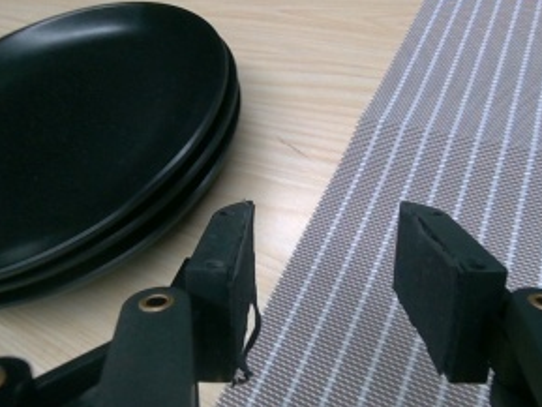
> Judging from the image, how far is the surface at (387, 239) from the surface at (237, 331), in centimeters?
Around 12.3 centimeters
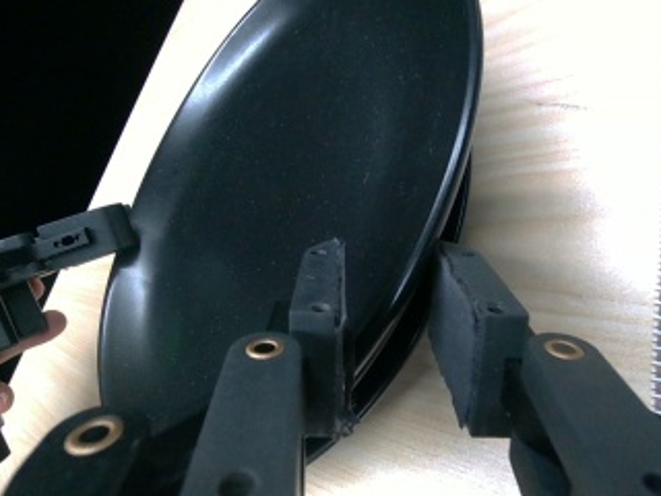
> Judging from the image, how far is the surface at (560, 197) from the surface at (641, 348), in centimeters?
Around 5.1 centimeters
